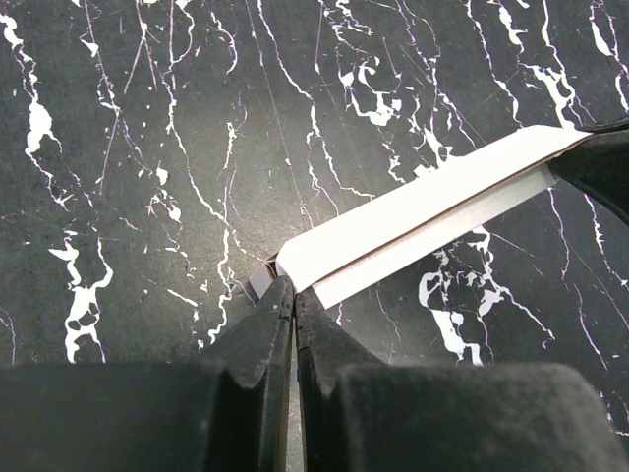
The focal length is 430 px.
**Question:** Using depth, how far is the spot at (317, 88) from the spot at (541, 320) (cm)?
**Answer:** ~19.3cm.

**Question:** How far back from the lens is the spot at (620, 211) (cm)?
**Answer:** ~16.0cm.

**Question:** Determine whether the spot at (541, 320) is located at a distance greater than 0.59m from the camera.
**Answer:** No.

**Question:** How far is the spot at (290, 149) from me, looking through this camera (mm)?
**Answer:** ~243mm.

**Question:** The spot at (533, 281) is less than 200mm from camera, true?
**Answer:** No.

